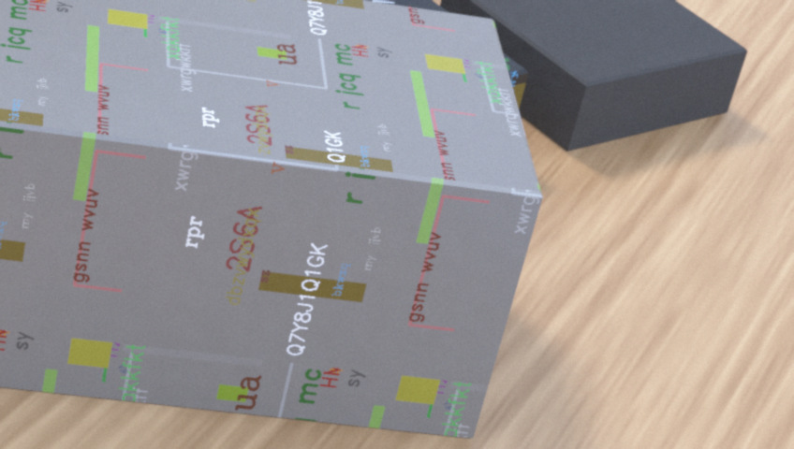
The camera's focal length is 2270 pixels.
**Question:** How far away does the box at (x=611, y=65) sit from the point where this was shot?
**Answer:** Approx. 59.5 cm

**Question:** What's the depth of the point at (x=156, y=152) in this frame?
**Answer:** Approx. 43.4 cm

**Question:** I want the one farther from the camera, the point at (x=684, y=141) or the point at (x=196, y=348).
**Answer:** The point at (x=684, y=141)

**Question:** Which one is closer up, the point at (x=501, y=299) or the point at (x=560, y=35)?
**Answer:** The point at (x=501, y=299)

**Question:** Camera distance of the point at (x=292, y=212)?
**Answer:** Approx. 44.5 cm

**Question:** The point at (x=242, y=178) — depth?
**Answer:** Approx. 43.9 cm

